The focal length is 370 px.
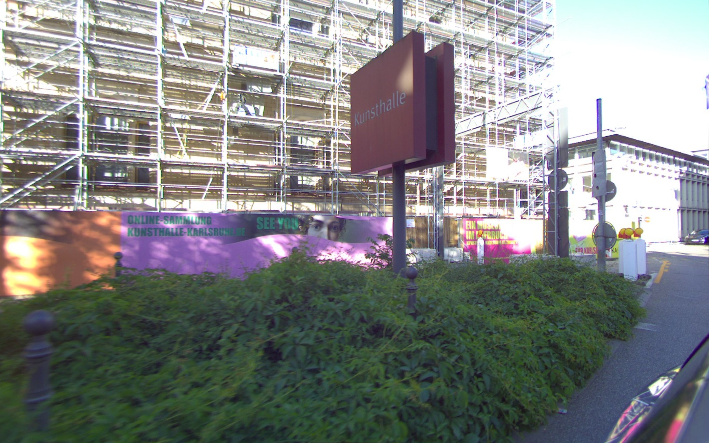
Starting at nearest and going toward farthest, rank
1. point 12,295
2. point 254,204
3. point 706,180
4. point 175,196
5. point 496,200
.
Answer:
point 12,295
point 175,196
point 254,204
point 496,200
point 706,180

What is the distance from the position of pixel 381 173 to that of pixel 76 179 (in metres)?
15.6

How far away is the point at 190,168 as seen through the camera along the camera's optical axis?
16887mm

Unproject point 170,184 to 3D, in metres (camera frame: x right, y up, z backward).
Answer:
(-8.20, 1.46, -16.79)

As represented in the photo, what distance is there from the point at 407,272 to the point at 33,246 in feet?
29.2

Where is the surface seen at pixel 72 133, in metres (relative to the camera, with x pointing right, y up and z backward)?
(-11.89, 3.46, -15.72)

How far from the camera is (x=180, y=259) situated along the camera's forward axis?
10246 mm

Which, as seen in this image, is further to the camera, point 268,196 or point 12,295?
point 268,196

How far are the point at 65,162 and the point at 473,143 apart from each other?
65.5 feet

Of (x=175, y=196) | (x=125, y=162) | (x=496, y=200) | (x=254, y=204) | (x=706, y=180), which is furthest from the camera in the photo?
(x=706, y=180)

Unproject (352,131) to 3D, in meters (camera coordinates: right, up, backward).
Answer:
(0.03, 1.18, -5.24)

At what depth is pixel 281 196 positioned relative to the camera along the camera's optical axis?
16.8 m

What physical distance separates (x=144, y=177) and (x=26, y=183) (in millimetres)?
4135

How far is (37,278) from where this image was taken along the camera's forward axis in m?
8.82

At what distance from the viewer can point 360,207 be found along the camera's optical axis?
810 inches

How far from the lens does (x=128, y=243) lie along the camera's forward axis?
9704mm

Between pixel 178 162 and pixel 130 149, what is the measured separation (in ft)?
9.30

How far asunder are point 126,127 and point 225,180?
15.4 feet

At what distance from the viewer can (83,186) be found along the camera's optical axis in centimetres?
1540

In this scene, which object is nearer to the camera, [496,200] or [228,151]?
[228,151]

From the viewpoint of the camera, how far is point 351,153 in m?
5.27

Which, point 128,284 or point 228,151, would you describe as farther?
point 228,151

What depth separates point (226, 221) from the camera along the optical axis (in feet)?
35.5
